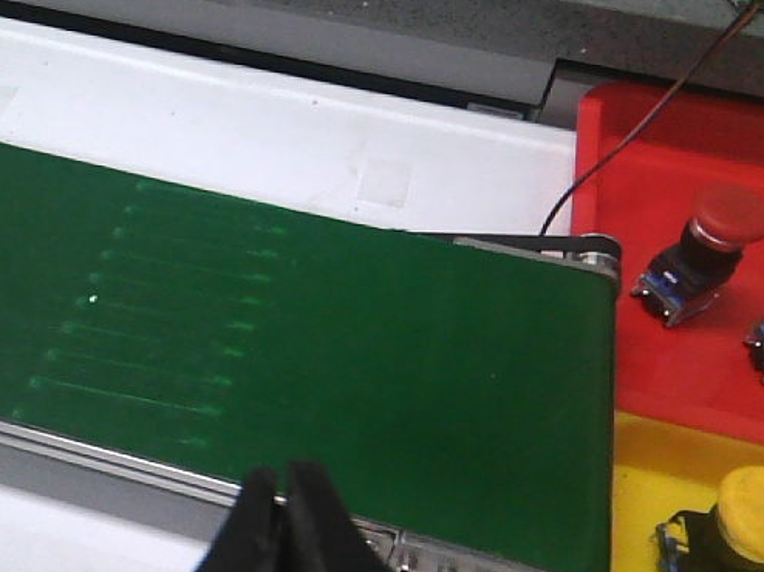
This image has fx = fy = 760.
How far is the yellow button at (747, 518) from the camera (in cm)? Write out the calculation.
Physical size ≈ 3.3 cm
Endpoints: (747, 467), (747, 557)
Size in the image = 557 − 467 = 90 px
Distance from the camera = focal length × physical size / size in the image = 760 × 3.3 / 90 = 27.9 cm
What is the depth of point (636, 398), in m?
0.359
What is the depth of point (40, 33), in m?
0.570
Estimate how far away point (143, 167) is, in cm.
49.3
